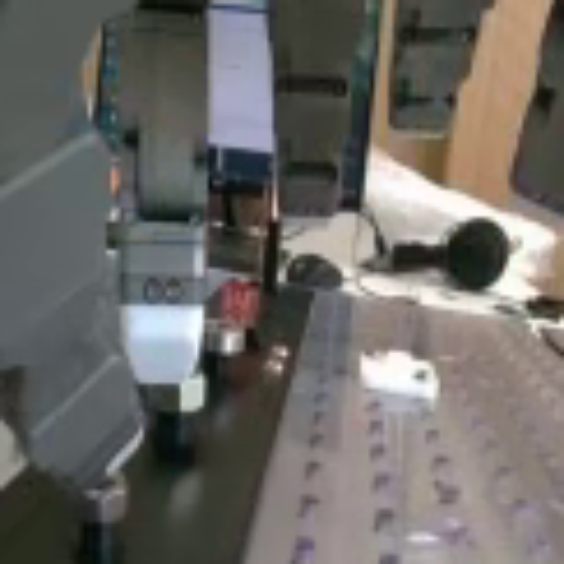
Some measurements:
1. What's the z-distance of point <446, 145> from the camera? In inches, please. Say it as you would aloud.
One hundred six inches.
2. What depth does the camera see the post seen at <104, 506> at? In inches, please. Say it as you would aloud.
Six inches.
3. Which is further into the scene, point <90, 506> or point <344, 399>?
Point <344, 399>.
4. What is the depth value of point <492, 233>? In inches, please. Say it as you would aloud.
Forty-four inches.
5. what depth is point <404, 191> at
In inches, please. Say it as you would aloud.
Forty-eight inches.
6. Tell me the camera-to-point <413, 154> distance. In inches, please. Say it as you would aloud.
One hundred thirteen inches.
